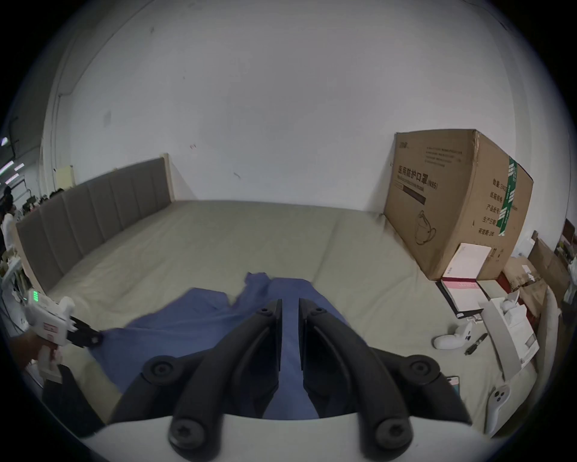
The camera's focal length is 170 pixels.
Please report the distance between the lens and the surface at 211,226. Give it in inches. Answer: Approximately 28.6 in.
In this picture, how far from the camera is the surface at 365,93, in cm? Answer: 65.2 cm.
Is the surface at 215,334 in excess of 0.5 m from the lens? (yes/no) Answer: no
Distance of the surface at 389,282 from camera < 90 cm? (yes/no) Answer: yes
